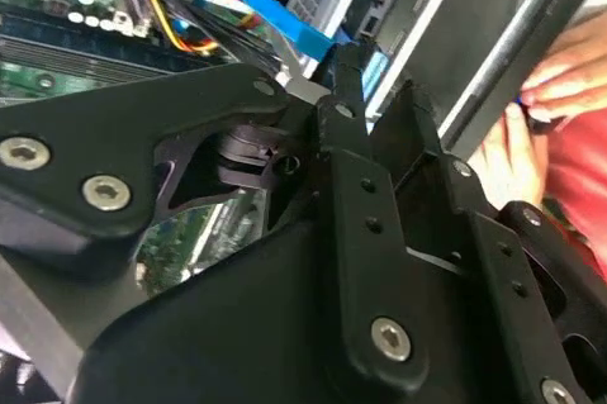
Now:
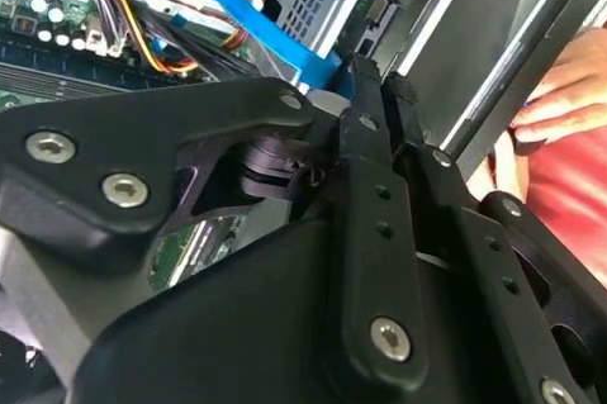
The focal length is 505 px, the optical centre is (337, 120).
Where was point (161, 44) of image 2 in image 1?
[183, 25]
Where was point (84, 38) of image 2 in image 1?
[111, 19]
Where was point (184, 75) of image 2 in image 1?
[205, 54]
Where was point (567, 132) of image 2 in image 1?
[580, 111]
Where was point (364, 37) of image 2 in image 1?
[369, 14]
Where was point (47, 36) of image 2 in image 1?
[78, 17]
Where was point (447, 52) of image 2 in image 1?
[456, 30]
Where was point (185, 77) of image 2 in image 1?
[207, 56]
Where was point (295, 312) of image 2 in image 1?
on the gripper
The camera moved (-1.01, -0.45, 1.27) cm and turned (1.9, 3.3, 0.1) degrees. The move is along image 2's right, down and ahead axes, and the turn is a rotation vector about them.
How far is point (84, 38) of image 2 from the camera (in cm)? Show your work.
Match in image 1: (111, 19)
Lens distortion: small
Without the rotation = (111, 19) rotated by (-1.9, -3.3, -0.1) degrees = (76, 34)
Disparity in x = 76 − 84 = -8 px, too small to triangulate
Depth by eye ≈ 29.4 cm
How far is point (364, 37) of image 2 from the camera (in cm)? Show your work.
Match in image 1: (369, 14)
Lens distortion: small
Without the rotation = (369, 14) rotated by (-1.9, -3.3, -0.1) degrees = (340, 32)
Disparity in x = 340 − 364 = -24 px
Pixels from centre = 340 − 337 = 3 px
Depth = (focal length × move right − pixels from centre × move ahead) / disparity = (505 × (-1.01) − 3 × 1.27) / (-24) = (-510.05 − 3.81) / (-24) = -513.86 / (-24) = 21.4 cm
